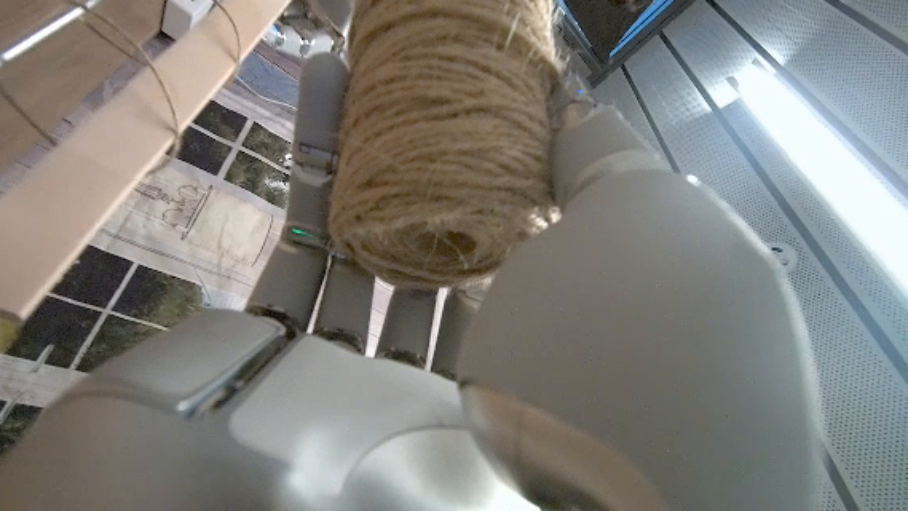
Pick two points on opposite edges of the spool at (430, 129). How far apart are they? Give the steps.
Actual size ≈ 5.8 cm
Endpoints: (341, 126), (553, 135)
Size in pixels = sqrt((553 - 341)^2 + (135 - 126)^2) = 212 px
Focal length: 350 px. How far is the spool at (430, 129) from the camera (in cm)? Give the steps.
Depth = focal length * actual size / size in pixels = 350 * 5.8 / 212 = 9.6 cm
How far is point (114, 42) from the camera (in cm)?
56.0
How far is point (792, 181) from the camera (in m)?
1.11
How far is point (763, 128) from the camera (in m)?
1.18
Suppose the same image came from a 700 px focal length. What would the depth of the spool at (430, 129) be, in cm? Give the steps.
Depth = focal length * actual size / size in pixels = 700 * 5.8 / 212 = 19.2 cm
